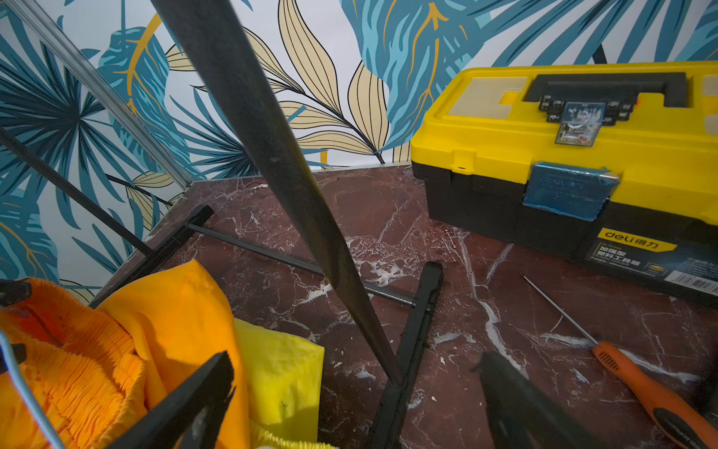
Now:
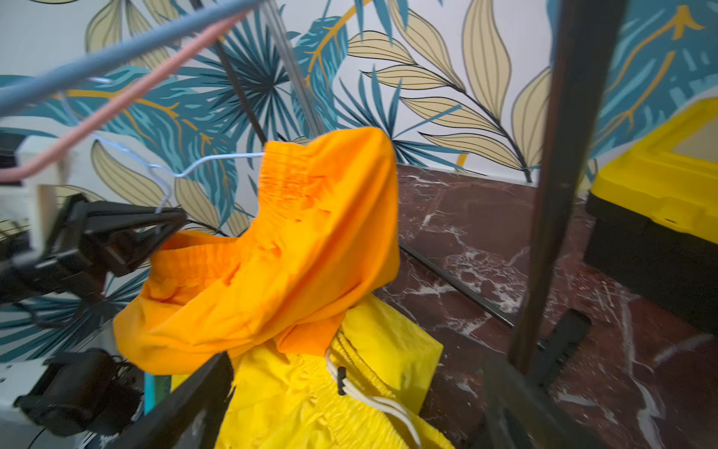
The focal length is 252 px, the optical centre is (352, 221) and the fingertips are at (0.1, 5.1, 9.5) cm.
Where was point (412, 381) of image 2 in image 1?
[296, 404]
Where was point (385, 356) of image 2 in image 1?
[259, 391]
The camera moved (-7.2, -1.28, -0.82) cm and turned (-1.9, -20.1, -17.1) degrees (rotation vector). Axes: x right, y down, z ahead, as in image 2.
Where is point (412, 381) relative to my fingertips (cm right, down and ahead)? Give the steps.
In image 1: (296, 404)
Lens distortion: small
Without the rotation = (296, 404) rotated by (1.9, 20.1, 17.1) degrees = (338, 373)
Disparity in x = 338 - 412 = -74 px
Pixels from centre = 338 - 352 = -14 px
Depth = (focal length * move right - pixels from centre * move ahead) / disparity = (252 * (-7.2) - (-14) * (-0.82)) / (-74) = (-1814.4 - 11.48) / (-74) = -1825.88 / (-74) = 24.7 cm
Right of the camera ~ 5.8 cm
Down from the camera ~ 14.7 cm
Offset = (right, down, depth) - fingertips = (5.8, 14.7, 24.7) - (0.1, 5.1, 9.5) = (5.7, 9.6, 15.2) cm
If I closed now, would that point be between the fingertips? no
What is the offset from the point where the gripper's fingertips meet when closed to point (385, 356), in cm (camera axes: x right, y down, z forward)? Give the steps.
In image 1: (259, 391)
Lens distortion: small
Without the rotation = (259, 391) rotated by (1.9, 20.1, 17.1) degrees = (312, 346)
Disparity in x = 312 - 385 = -73 px
Pixels from centre = 312 - 352 = -40 px
Depth = (focal length * move right - pixels from centre * move ahead) / disparity = (252 * (-7.2) - (-40) * (-0.82)) / (-73) = (-1814.4 - 32.8) / (-73) = -1847.2 / (-73) = 25.3 cm
Right of the camera ~ 3.3 cm
Down from the camera ~ 12.6 cm
Offset = (right, down, depth) - fingertips = (3.3, 12.6, 25.3) - (0.1, 5.1, 9.5) = (3.2, 7.5, 15.8) cm
If I closed now, would that point be between the fingertips? no
